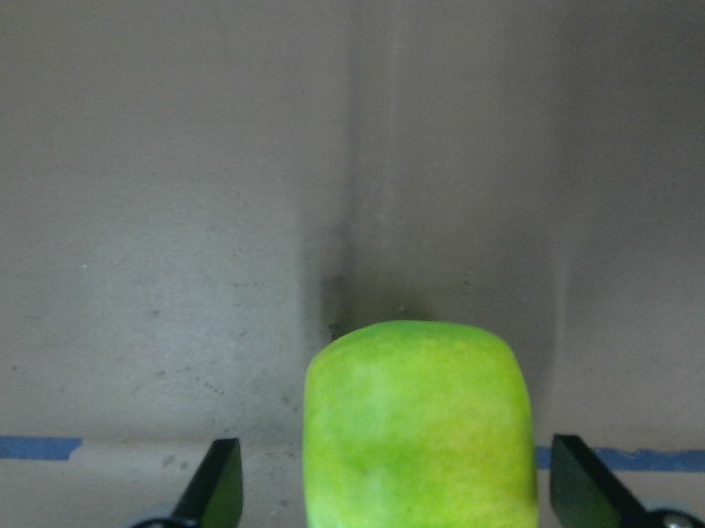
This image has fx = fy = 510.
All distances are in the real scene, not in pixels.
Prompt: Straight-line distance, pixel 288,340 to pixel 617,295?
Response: Approx. 12.9 cm

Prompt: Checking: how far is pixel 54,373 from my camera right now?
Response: Approx. 20.0 cm

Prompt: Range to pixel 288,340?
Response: Approx. 19.8 cm

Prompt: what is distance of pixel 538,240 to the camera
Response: Approx. 19.3 cm

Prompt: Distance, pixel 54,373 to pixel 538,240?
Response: Approx. 19.5 cm

